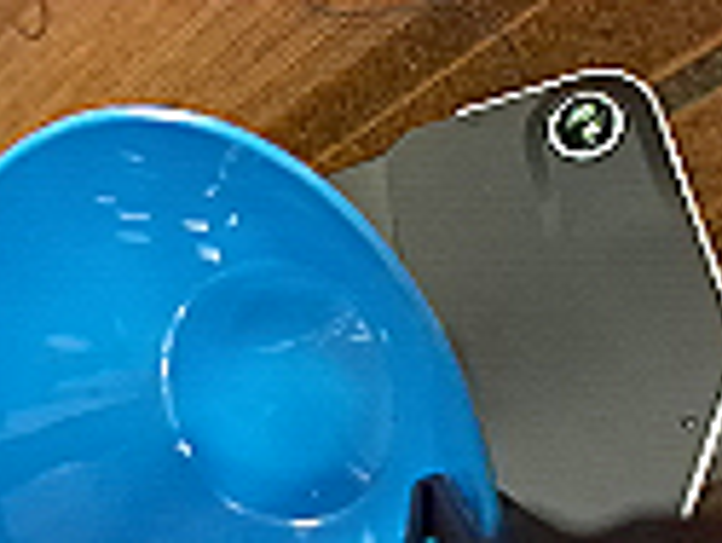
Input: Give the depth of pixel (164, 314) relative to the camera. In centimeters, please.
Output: Around 18.5 centimeters.
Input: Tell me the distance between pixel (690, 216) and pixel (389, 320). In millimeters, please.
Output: Around 333 millimeters.
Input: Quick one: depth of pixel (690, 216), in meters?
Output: Around 0.375 meters.
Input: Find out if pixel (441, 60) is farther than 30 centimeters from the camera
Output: Yes.
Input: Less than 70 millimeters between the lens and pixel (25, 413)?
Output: No.
